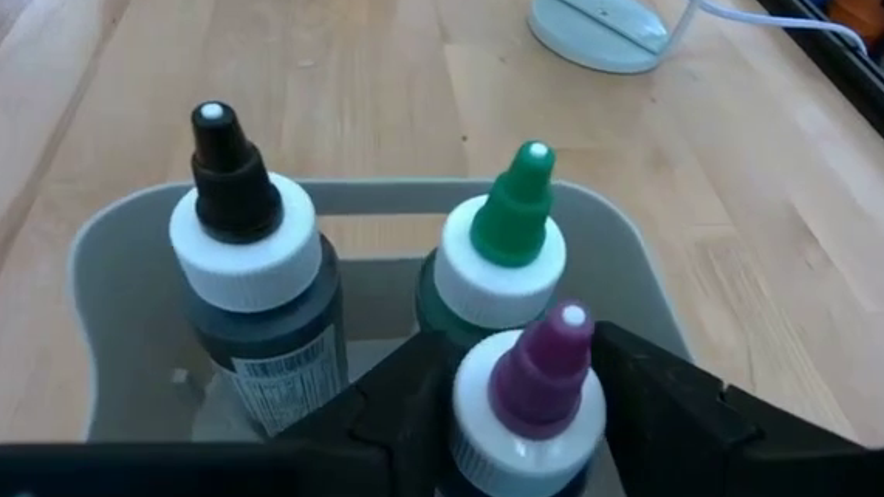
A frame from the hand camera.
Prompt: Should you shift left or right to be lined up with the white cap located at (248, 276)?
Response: Left.

